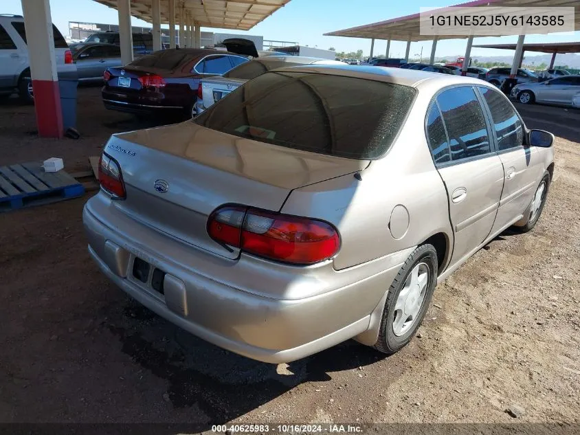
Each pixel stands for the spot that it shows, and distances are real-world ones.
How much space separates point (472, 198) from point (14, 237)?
3696mm

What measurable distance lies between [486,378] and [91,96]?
12871mm

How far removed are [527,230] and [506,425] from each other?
311cm

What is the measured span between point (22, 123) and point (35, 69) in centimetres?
182

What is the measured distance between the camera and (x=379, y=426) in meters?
2.16

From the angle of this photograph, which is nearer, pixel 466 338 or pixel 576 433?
pixel 576 433

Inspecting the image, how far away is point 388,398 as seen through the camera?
234cm

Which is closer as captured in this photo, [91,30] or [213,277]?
[213,277]

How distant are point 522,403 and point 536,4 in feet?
68.1

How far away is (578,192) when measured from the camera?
6684 mm

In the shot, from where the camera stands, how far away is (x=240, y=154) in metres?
2.24

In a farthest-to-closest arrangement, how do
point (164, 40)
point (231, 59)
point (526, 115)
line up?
point (164, 40) → point (526, 115) → point (231, 59)

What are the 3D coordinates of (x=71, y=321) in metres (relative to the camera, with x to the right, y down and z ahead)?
(-1.37, 0.65, 2.74)

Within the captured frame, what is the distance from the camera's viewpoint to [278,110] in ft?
9.01

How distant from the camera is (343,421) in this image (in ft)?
7.13

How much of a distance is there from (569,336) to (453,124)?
169 centimetres

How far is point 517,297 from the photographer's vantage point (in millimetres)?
3469

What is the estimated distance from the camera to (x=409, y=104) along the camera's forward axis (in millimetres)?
2505

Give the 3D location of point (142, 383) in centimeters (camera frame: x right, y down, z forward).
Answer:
(-78, 87, 230)

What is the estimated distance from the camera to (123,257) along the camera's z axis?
2257mm

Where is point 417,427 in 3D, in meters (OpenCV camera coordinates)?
(0.63, 1.04, 2.17)

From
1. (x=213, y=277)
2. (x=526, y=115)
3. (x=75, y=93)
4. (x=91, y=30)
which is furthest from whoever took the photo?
(x=91, y=30)

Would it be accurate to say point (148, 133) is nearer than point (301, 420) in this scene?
No
